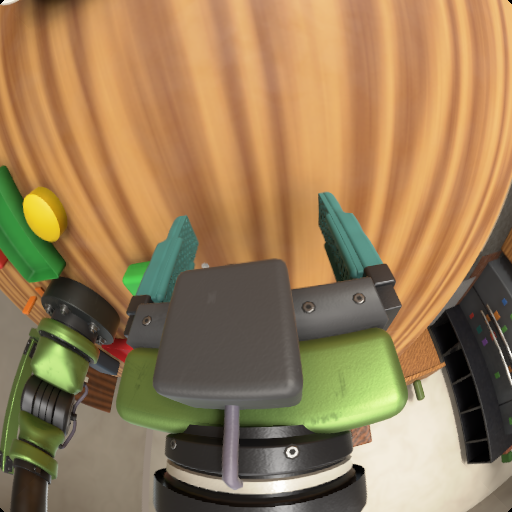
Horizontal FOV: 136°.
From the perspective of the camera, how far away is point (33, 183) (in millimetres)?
154

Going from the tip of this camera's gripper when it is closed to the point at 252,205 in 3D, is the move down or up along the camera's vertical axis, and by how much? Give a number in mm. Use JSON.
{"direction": "up", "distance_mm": 20}

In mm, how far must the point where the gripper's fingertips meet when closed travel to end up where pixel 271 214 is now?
55

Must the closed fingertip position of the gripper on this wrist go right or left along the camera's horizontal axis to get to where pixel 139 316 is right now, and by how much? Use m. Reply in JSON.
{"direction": "left", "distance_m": 0.046}

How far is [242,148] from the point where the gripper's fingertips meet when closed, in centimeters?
6.2

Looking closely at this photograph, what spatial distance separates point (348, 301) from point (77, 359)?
0.393 metres

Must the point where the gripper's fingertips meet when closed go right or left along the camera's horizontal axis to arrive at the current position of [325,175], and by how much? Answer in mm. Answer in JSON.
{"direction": "right", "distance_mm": 64}

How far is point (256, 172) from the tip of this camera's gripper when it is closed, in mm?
50

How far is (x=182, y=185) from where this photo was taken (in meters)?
0.183

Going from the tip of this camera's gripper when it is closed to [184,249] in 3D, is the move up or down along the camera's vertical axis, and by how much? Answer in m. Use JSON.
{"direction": "down", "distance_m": 0.023}

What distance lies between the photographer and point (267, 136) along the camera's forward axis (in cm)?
15.5

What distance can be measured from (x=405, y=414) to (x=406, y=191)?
3.082 meters

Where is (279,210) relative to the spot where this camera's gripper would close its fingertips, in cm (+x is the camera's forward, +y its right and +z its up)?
(4.8, 2.4, 1.7)

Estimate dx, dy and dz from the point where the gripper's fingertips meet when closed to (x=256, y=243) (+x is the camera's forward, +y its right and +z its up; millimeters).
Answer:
(76, 2, -14)

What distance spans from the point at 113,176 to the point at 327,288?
0.210m

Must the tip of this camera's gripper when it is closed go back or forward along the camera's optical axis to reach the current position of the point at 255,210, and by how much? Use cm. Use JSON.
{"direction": "forward", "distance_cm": 4.8}

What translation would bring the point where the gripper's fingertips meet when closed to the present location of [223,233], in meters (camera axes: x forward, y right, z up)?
(0.066, -0.032, -0.004)

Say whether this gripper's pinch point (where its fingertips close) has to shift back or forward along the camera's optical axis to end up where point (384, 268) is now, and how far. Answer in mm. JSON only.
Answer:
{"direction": "back", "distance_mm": 73}

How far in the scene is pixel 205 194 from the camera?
0.625 feet

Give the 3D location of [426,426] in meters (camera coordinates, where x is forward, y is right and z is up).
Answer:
(1.484, 2.141, -2.141)
